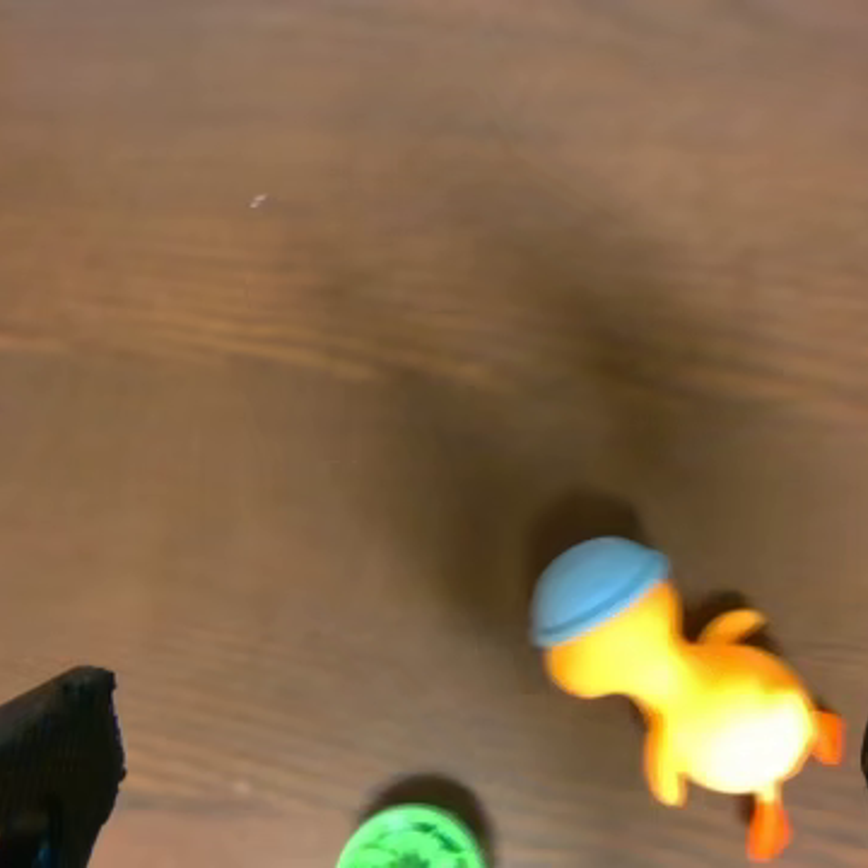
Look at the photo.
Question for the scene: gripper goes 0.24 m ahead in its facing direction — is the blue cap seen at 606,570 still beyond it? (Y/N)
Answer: N
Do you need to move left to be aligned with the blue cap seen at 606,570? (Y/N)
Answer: N
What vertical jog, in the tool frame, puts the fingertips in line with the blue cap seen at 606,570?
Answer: down: 0.087 m
